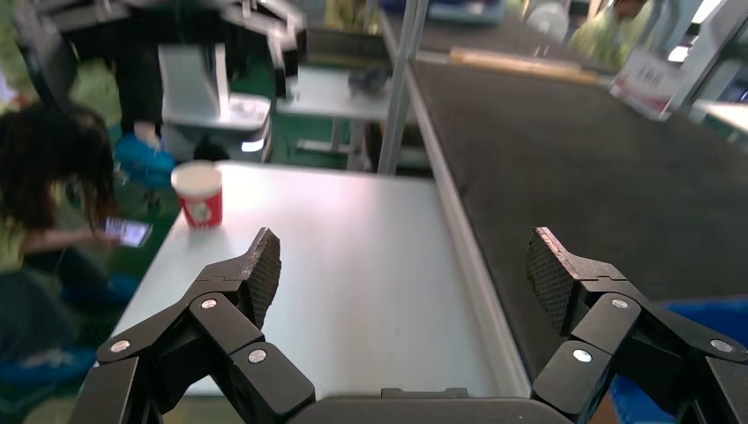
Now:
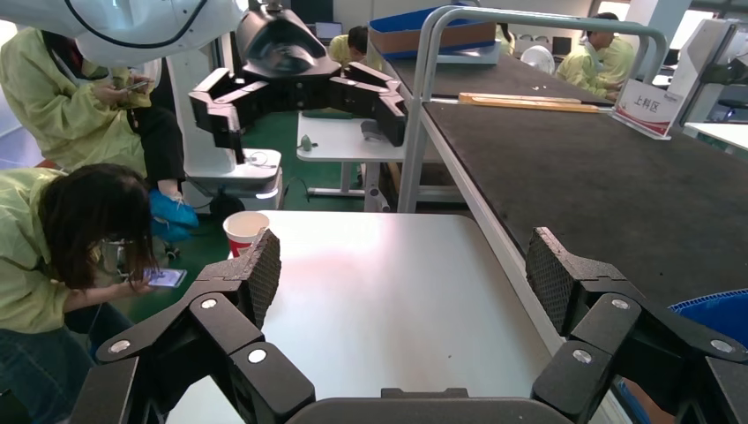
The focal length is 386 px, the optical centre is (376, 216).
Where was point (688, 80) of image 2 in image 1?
[705, 56]
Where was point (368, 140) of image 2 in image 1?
[355, 95]
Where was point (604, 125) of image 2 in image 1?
[601, 98]
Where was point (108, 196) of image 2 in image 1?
[62, 137]
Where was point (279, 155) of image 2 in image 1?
[268, 104]
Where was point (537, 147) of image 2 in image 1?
[523, 116]
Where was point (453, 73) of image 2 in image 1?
[449, 28]
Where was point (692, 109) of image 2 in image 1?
[705, 88]
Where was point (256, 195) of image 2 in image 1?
[242, 145]
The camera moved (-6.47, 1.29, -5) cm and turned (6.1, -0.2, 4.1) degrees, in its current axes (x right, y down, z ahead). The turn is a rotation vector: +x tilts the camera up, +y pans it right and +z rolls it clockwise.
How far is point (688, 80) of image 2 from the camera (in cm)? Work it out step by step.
In image 1: (705, 56)
Lens distortion: small
Corrected for the turn = (705, 56) rotated by (-6.1, 0.2, -4.1) degrees = (684, 80)
Parallax in x = 684 − 688 = -4 px, too small to triangulate
Estimated depth ≈ 240.8 cm
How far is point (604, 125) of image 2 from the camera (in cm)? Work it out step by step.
In image 1: (601, 98)
Lens distortion: small
Corrected for the turn = (601, 98) rotated by (-6.1, 0.2, -4.1) degrees = (589, 126)
Parallax in x = 589 − 604 = -15 px
Pixels from centre = 589 − 376 = 213 px
Depth = (focal length × move right − pixels from centre × move ahead) / parallax = (386 × (-6.47) − 213 × (-5)) / (-15) = (-2497.42 − (-1065)) / (-15) = -1432.42 / (-15) = 95.5 cm
